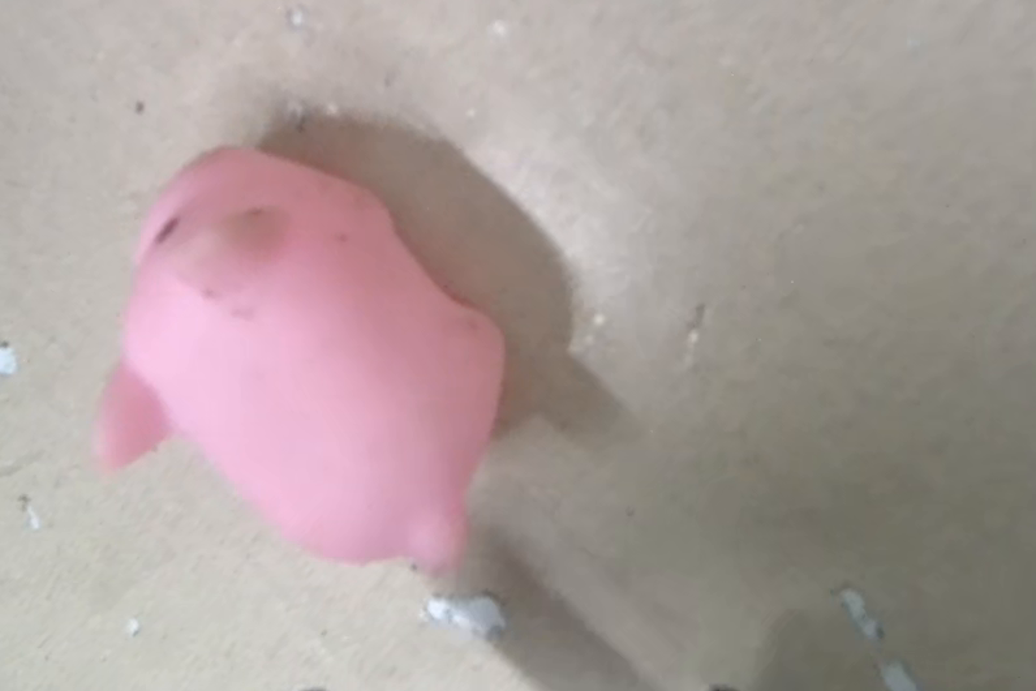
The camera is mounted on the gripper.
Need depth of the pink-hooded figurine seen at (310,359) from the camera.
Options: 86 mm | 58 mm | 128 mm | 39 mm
86 mm
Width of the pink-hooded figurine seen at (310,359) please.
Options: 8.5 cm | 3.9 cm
3.9 cm
